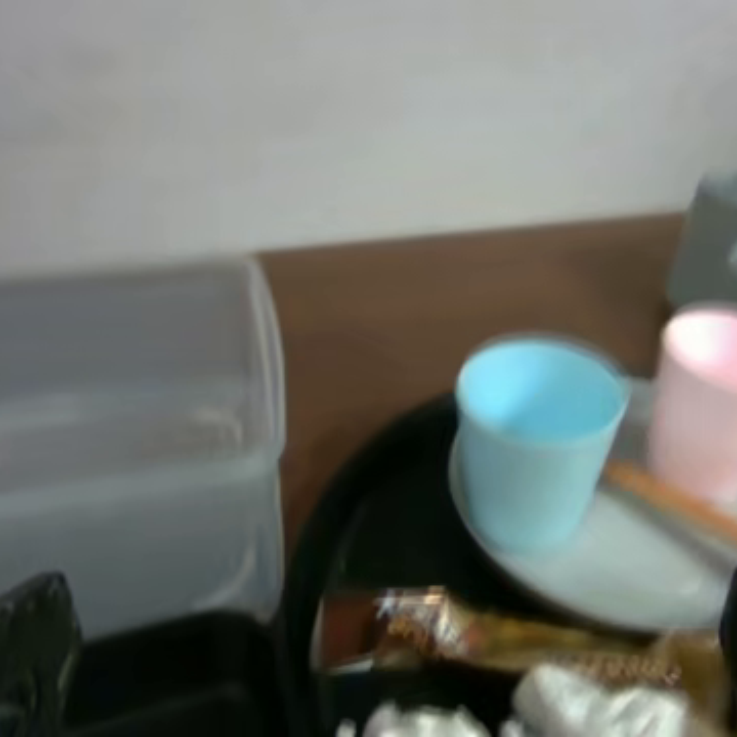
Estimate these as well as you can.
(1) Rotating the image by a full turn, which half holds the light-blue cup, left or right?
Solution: Right.
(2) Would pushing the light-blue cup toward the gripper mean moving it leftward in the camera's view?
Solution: Yes.
